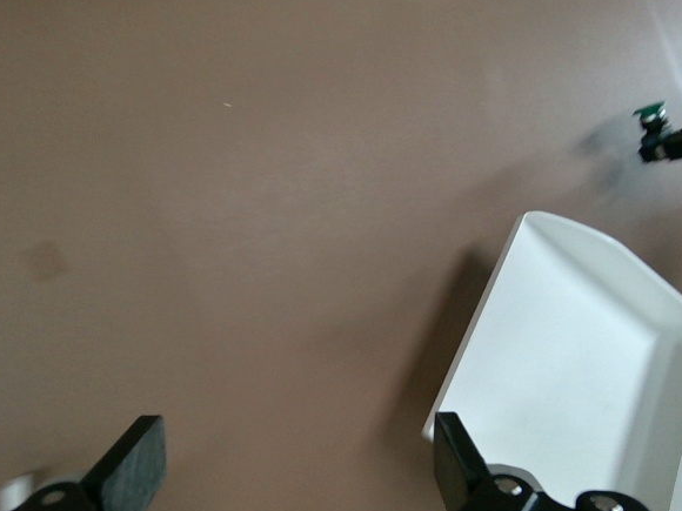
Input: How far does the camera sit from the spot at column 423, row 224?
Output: 20.5 inches.
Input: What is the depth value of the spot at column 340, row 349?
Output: 18.0 inches.
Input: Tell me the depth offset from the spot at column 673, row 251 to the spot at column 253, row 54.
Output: -10.1 inches.
